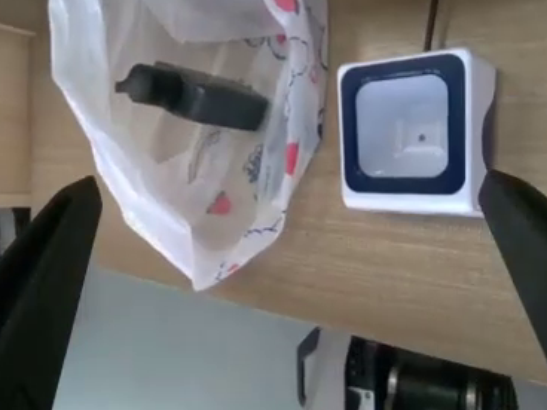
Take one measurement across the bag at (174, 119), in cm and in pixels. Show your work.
Real span ≈ 21.1 cm
Edge pixels: (79, 119), (321, 119)
Span in the image = 321 - 79 = 242 px
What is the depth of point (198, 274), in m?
0.44
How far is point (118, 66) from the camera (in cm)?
44.9
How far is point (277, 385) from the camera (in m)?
1.39
